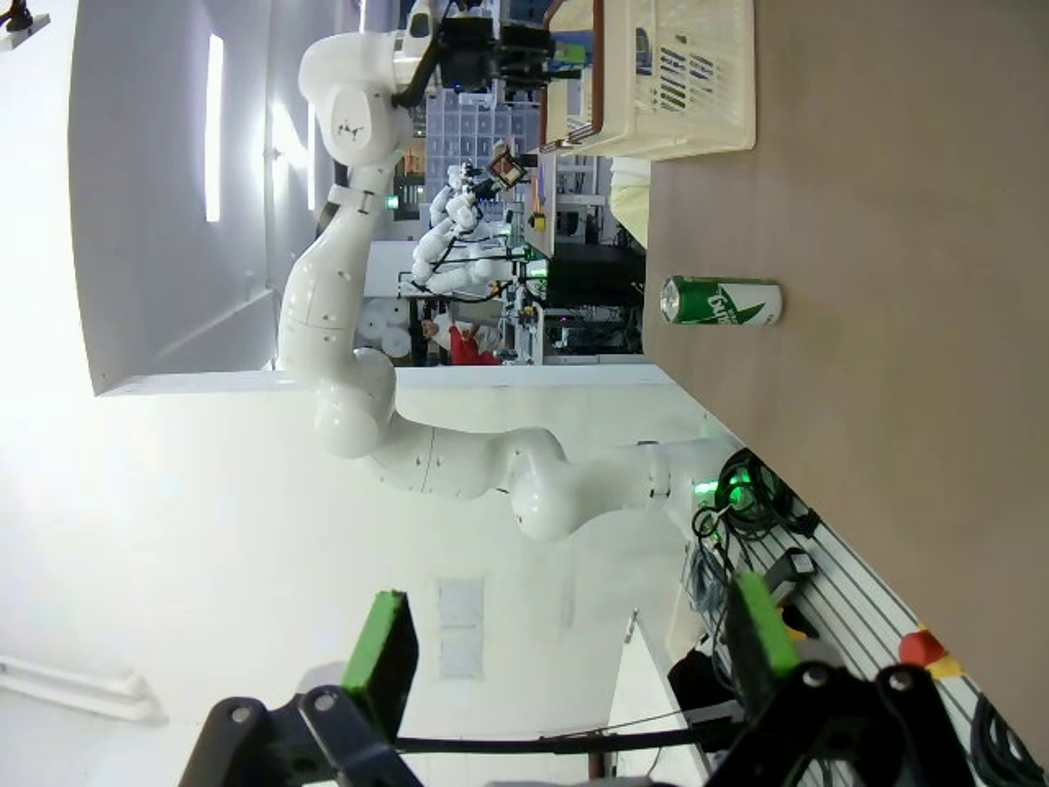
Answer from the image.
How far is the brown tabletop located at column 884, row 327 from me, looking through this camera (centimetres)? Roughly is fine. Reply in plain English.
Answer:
The brown tabletop located at column 884, row 327 has a depth from the camera of 43 centimetres.
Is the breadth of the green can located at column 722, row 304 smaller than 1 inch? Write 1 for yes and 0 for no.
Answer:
0
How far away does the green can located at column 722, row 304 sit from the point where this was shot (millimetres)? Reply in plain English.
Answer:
The z-distance from the camera to the green can located at column 722, row 304 is 581 millimetres.
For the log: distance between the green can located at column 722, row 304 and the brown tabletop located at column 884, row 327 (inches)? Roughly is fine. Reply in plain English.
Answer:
Straight-line distance, the green can located at column 722, row 304 to the brown tabletop located at column 884, row 327: 7 inches.
